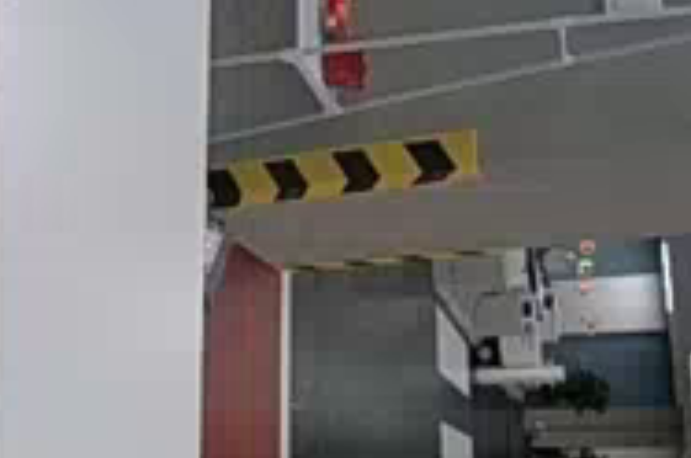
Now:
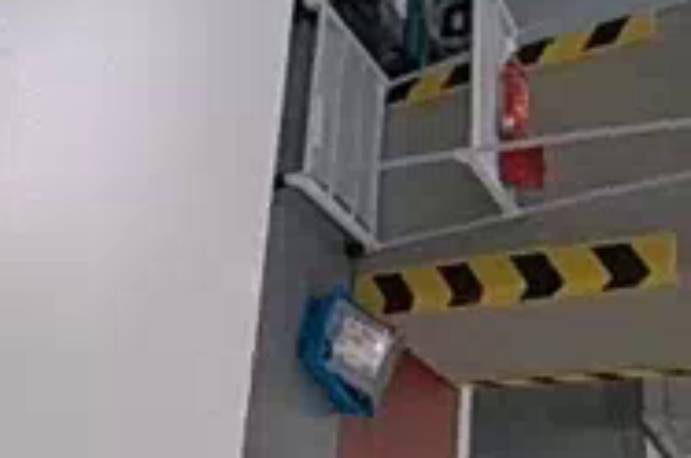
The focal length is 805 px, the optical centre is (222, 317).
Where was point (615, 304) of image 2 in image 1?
[425, 196]
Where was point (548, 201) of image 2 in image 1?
[366, 101]
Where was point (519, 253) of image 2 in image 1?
[340, 149]
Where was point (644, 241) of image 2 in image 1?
[450, 139]
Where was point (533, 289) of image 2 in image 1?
[352, 184]
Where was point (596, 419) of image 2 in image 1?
[396, 291]
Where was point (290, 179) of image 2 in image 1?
hidden
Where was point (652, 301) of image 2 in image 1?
[456, 193]
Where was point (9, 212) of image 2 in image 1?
[18, 261]
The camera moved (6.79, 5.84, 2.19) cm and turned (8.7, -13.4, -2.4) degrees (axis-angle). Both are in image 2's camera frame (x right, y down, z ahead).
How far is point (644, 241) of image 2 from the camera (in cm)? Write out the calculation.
Same point in image 1: (450, 139)
Lens distortion: small
With the camera's turn undone = (450, 139) rotated by (-8.7, 13.4, 2.4) degrees = (670, 268)
Shift in y = 268 − 241 = 27 px
Pixels from centre = 268 − 317 = -49 px
Depth = (focal length × move down − pixels from centre × move ahead) ÷ shift = (805 × 5.84 − (-49) × 2.19) ÷ 27 = (4701.2 − (-107.31)) ÷ 27 = 4808.51 ÷ 27 = 178.1 cm
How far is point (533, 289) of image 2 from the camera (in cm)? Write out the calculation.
Same point in image 1: (352, 184)
Lens distortion: small
With the camera's turn undone = (352, 184) rotated by (-8.7, 13.4, 2.4) degrees = (557, 313)
Shift in x = 557 − 533 = 24 px
Pixels from centre = 557 − 222 = 335 px
Depth = (focal length × move right − pixels from centre × move ahead) ÷ shift = (805 × 6.79 − 335 × 2.19) ÷ 24 = (5465.95 − 733.65) ÷ 24 = 4732.3 ÷ 24 = 197.2 cm
